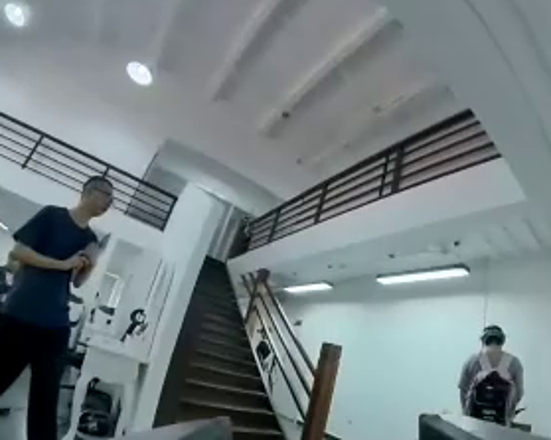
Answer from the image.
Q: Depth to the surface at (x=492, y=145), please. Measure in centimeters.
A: 228.3
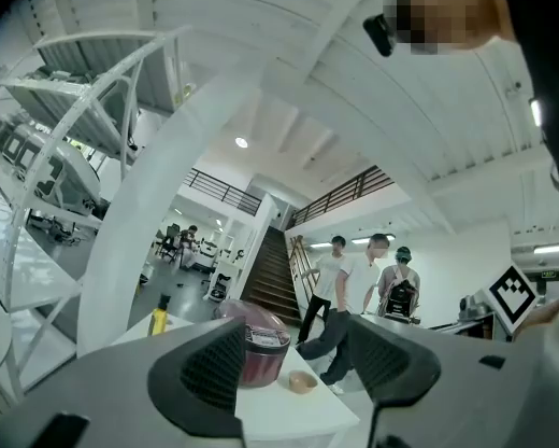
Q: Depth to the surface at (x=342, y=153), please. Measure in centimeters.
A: 610.4
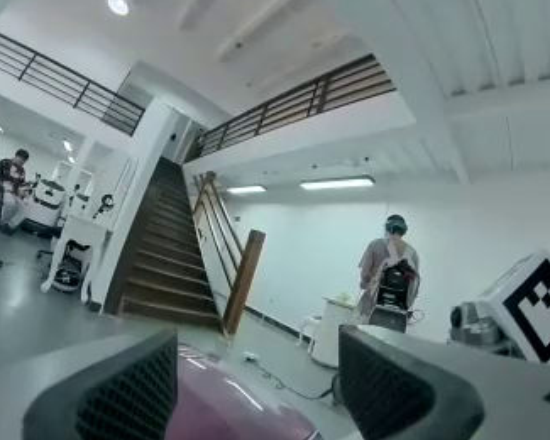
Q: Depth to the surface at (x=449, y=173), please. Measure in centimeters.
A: 278.8
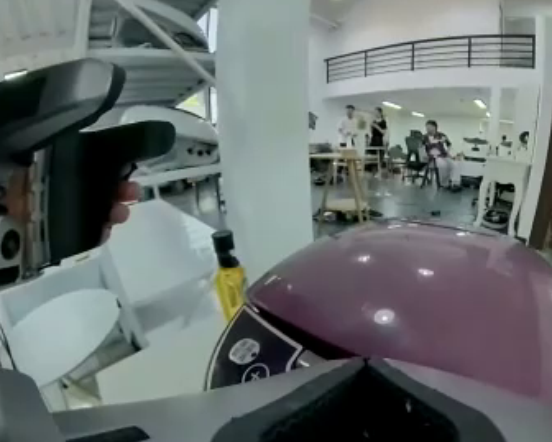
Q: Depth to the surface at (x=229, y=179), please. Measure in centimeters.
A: 90.7
